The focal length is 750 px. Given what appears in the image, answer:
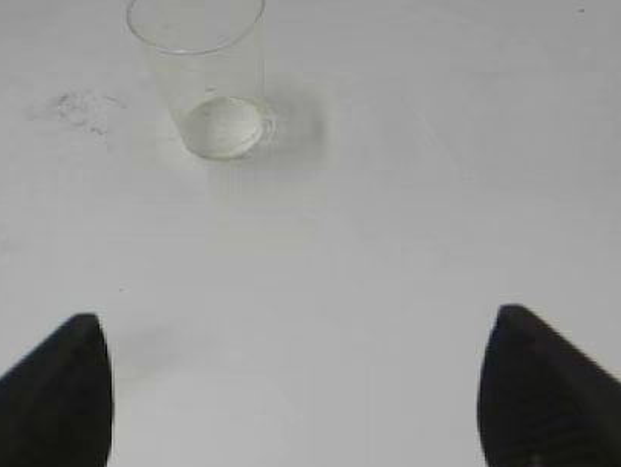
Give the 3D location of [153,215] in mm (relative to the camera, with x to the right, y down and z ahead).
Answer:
(-89, -10, 424)

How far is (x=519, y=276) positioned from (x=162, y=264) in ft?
0.617

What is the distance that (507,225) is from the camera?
0.408 metres

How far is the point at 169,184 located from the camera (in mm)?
436

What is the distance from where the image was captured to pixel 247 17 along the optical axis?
0.414 meters

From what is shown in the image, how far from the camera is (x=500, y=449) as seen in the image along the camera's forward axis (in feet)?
0.372

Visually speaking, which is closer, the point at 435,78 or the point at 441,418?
the point at 441,418

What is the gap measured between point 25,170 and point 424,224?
9.37 inches

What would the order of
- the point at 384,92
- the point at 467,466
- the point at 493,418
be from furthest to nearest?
the point at 384,92
the point at 467,466
the point at 493,418

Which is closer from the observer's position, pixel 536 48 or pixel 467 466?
pixel 467 466

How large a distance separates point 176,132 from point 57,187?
0.078 meters

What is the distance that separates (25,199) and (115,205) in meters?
0.054

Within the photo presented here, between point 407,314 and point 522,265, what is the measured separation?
0.067m

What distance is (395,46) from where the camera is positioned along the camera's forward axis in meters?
0.495

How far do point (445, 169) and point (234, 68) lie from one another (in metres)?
0.135

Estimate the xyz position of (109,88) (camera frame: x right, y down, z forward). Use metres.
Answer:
(-0.131, -0.095, 0.486)

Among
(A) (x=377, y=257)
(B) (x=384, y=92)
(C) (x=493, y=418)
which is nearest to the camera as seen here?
(C) (x=493, y=418)

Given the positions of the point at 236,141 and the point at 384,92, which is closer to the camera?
the point at 236,141

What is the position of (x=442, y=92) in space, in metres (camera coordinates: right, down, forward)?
(0.083, -0.088, 0.468)

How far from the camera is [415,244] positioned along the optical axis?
0.404 m

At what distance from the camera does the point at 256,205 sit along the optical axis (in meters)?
0.424

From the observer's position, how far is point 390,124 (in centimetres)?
45.5

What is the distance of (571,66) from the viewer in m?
0.475
